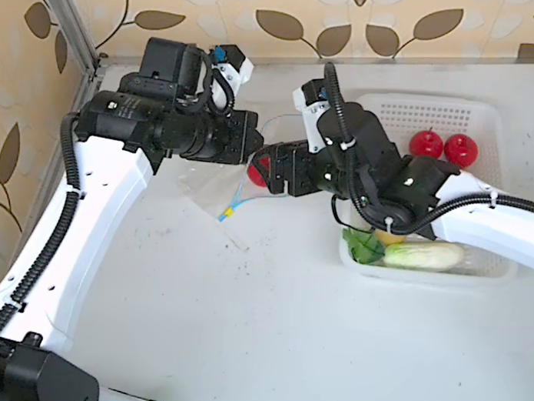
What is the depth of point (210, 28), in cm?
119.8
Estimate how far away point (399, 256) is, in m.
0.887
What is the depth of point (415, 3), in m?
1.136
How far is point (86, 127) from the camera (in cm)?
51.7
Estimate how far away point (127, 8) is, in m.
1.162
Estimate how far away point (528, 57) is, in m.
1.257
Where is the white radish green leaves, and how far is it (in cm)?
(363, 248), 87.6 cm
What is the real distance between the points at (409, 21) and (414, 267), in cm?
53.3
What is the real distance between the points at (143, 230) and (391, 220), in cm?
54.2
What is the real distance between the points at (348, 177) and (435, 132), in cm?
45.1
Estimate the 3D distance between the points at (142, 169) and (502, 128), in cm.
66.8
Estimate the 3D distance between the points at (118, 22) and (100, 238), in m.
0.818
